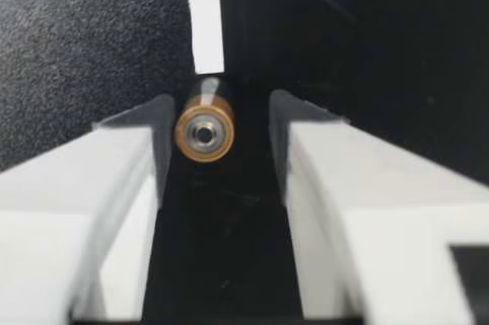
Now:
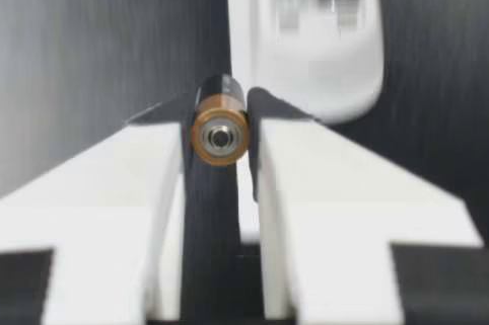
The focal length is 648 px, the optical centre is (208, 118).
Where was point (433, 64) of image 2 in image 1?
out of view
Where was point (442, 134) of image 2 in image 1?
out of view
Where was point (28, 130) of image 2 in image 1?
out of view
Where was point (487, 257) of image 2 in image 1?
on the gripper
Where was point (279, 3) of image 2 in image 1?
out of view
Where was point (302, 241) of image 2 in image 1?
on the gripper
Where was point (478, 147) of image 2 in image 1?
out of view
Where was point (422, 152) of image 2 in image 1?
out of view
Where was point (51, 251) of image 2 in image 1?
on the gripper
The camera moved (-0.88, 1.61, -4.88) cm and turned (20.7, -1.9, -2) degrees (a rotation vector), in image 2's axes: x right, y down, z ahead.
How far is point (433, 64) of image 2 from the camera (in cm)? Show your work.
In image 1: out of view, so can't triangulate
Depth by eye ≈ 24.1 cm
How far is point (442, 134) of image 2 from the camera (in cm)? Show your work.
In image 1: out of view, so can't triangulate
Depth by eye ≈ 23.8 cm
